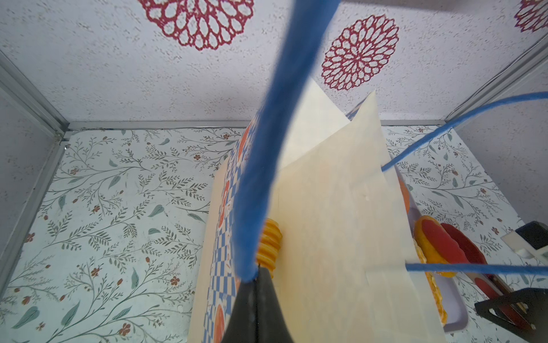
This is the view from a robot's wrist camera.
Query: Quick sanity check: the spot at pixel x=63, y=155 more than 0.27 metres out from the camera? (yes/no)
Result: Yes.
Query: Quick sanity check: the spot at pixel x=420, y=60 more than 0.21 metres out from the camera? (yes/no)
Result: Yes.
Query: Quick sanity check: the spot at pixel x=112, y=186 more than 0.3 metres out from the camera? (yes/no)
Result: Yes.
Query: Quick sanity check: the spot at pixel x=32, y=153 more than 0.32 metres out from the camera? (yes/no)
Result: Yes.
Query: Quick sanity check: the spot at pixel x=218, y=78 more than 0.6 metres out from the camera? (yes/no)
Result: No.
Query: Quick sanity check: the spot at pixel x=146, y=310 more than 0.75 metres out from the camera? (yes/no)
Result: No.
